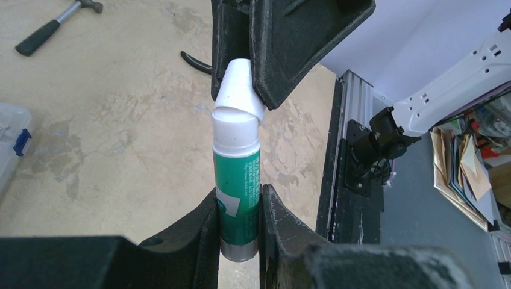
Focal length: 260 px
The glue stick sits 9.4 centimetres from the camera.
To fit around the glue stick, the fingers should spread 1.8 centimetres.
Measured end to end, the glue stick is approximately 9.0 centimetres.
The 3D distance between the glue stick at [238, 112] and the hammer at [32, 42] comes to 46.9 centimetres.
